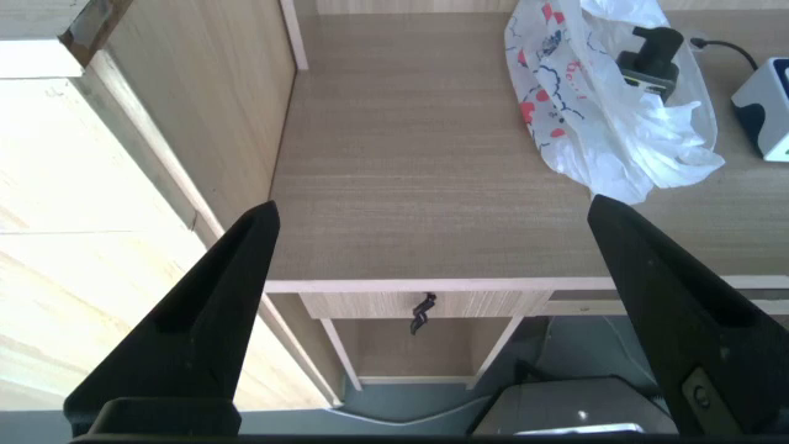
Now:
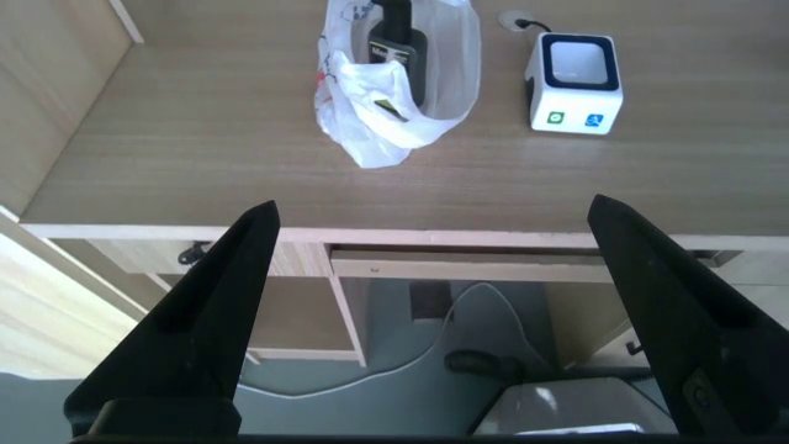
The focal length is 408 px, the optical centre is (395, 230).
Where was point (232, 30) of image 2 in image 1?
[396, 53]
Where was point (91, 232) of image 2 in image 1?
[331, 288]
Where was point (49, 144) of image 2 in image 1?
[264, 190]
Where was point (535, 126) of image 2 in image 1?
[770, 157]
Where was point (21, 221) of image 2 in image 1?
hidden
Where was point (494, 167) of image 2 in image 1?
[738, 203]
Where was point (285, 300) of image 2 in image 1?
[389, 324]
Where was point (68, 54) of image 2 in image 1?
[270, 89]
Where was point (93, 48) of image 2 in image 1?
[280, 80]
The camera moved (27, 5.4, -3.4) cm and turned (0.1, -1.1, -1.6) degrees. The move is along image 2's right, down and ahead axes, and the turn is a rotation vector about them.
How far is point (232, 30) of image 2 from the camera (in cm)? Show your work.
Same point in image 1: (396, 53)
Lens distortion: small
Corrected for the turn = (396, 53) rotated by (-0.1, 1.1, 1.6) degrees = (409, 54)
Disparity in x = 409 - 232 = 177 px
Pixels from centre = 409 - 395 = 14 px
Depth = (focal length * move right - pixels from centre * move ahead) / disparity = (408 * 27 - 14 * (-3.4)) / 177 = (11016 - (-47.6)) / 177 = 11063.6 / 177 = 62.5 cm
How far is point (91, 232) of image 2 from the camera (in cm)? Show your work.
Same point in image 1: (331, 288)
Lens distortion: small
Corrected for the turn = (331, 288) rotated by (-0.1, 1.1, 1.6) degrees = (337, 287)
Disparity in x = 337 - 91 = 246 px
Pixels from centre = 337 - 395 = -58 px
Depth = (focal length * move right - pixels from centre * move ahead) / disparity = (408 * 27 - (-58) * (-3.4)) / 246 = (11016 - 197.2) / 246 = 10818.8 / 246 = 44.0 cm
